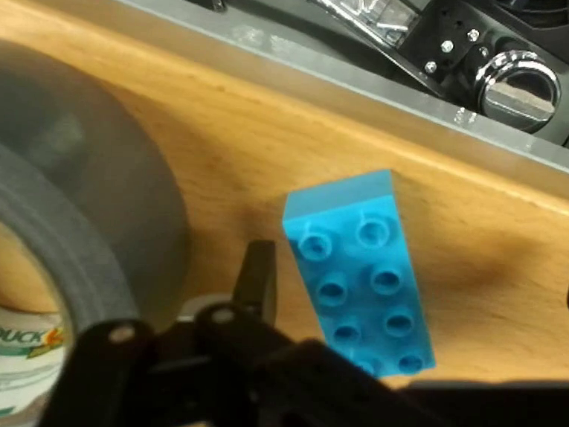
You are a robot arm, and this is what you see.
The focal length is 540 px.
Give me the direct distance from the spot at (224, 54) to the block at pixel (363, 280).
approx. 8.2 cm
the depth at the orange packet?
I can't see the orange packet here.
